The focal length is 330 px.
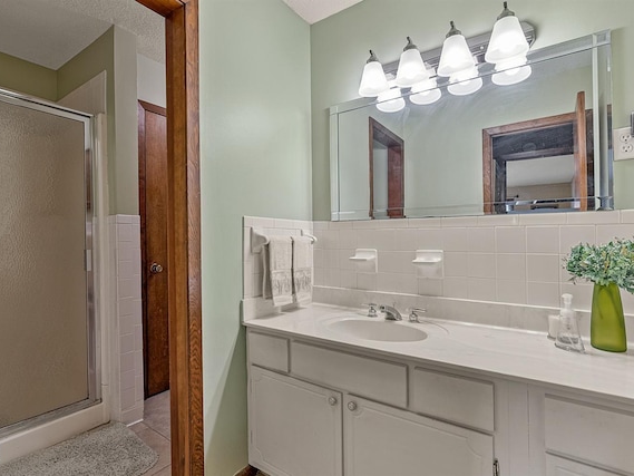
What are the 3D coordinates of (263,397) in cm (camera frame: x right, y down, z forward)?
(-24, 70, 146)

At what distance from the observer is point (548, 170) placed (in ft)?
4.36

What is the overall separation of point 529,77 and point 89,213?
2.45 metres

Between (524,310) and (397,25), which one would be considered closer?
(524,310)

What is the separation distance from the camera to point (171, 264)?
4.33ft

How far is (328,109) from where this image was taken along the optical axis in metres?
1.94

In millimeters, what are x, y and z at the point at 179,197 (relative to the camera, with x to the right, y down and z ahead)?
(-544, -159, 1311)

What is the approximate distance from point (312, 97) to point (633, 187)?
5.11ft

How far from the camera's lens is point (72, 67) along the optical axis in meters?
2.32

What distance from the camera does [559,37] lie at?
1324 millimetres

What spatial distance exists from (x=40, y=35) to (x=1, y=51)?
15.7 inches

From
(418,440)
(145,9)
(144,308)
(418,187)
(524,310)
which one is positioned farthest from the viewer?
(144,308)

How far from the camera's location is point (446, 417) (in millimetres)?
1034

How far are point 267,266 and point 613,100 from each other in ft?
4.94

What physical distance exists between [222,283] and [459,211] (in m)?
1.11

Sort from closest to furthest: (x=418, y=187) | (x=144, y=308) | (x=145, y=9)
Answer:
(x=418, y=187)
(x=145, y=9)
(x=144, y=308)

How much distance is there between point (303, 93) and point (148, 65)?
1346mm

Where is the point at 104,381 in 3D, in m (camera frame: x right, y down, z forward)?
(-1.31, 0.88, 2.03)

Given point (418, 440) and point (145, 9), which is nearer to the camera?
point (418, 440)

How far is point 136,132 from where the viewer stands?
215 centimetres

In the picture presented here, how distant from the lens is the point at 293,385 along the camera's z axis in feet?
4.47

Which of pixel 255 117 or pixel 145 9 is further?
pixel 145 9

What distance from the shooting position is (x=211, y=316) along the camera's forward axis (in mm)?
1396
